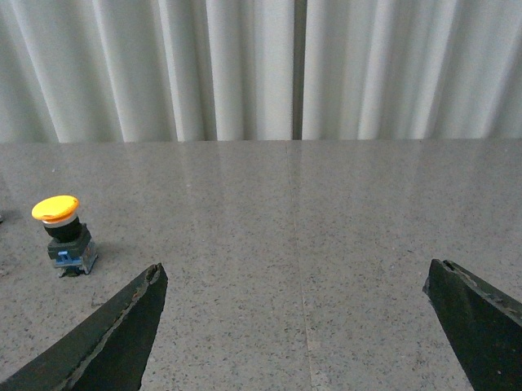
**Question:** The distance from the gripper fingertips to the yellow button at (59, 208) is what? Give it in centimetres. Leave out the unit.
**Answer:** 27.9

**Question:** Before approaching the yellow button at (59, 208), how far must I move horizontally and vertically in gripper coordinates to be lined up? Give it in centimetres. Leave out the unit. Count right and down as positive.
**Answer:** (-19.6, 8.7)

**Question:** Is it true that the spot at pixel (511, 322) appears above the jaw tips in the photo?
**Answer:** no

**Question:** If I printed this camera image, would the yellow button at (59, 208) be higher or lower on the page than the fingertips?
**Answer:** higher

